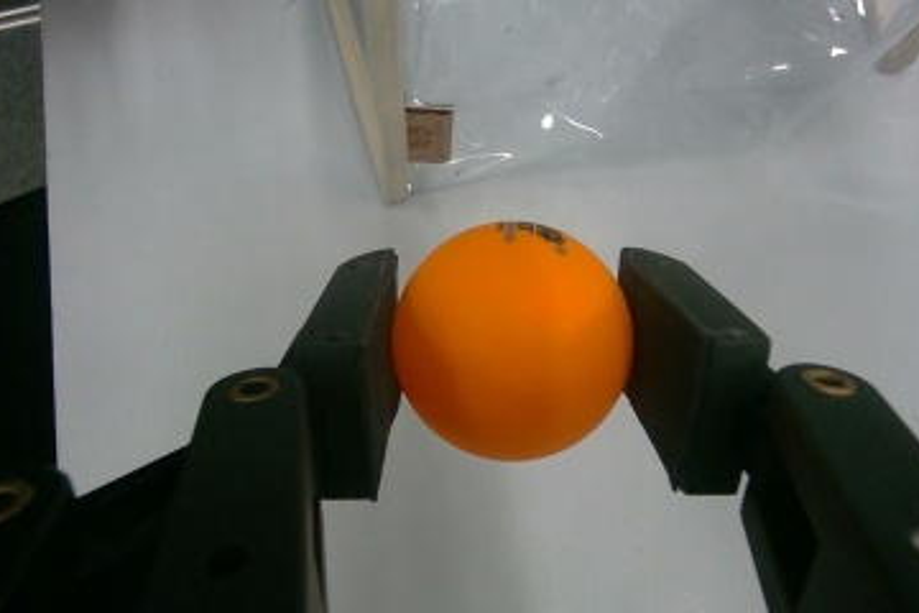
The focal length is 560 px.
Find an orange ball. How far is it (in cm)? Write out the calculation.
Location: (511, 320)
Opposite edges: (513, 223), (513, 458)
Apparent size = 458 - 223 = 235 px
Physical size ~ 4.1 cm
Distance from the camera = focal length * physical size / apparent size = 560 * 4.1 / 235 = 9.8 cm
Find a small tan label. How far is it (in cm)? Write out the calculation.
Location: (430, 121)
Opposite edges: (407, 135), (450, 135)
Apparent size = 450 - 407 = 43 px
Physical size ~ 1.6 cm
Distance from the camera = focal length * physical size / apparent size = 560 * 1.6 / 43 = 20.8 cm
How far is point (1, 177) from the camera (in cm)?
105.5
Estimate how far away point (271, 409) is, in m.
0.07
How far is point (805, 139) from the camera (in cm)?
24.3
